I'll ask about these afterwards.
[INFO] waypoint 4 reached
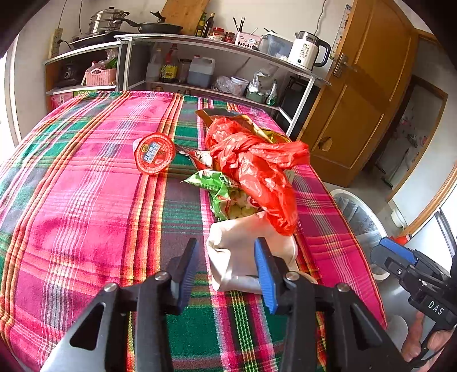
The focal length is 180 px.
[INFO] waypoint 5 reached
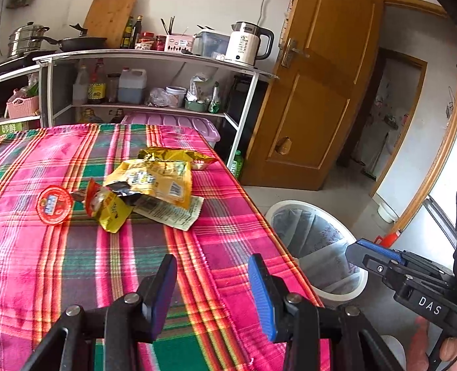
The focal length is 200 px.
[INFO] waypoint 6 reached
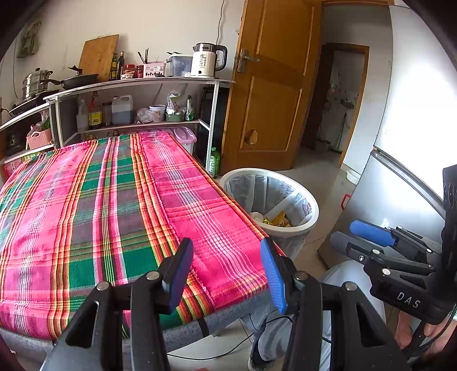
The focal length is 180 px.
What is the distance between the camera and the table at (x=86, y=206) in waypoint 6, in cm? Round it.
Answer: 21 cm
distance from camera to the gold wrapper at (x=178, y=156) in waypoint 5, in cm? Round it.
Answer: 32 cm
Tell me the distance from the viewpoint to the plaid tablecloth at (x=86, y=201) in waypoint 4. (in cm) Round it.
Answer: 13 cm
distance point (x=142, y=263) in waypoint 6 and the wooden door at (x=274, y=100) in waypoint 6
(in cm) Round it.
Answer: 137 cm
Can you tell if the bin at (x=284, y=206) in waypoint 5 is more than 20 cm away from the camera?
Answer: Yep
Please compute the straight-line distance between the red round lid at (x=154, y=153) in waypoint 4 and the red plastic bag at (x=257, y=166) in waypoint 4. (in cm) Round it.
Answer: 11 cm
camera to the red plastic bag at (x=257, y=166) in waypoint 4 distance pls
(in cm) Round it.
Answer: 13 cm
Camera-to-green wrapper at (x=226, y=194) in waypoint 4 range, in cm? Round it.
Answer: 13 cm
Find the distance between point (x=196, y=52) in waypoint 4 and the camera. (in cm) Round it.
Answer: 89 cm
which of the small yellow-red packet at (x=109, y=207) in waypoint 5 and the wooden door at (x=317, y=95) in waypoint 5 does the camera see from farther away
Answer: The wooden door
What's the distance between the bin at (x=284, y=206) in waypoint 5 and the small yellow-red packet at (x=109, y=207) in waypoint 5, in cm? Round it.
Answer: 32 cm
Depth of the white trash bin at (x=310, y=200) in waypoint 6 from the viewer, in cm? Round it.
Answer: 41 cm
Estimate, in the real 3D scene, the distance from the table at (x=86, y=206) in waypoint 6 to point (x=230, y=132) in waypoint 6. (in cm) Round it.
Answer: 112 cm
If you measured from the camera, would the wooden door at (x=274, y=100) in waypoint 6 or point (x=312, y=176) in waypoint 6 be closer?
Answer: The wooden door at (x=274, y=100) in waypoint 6
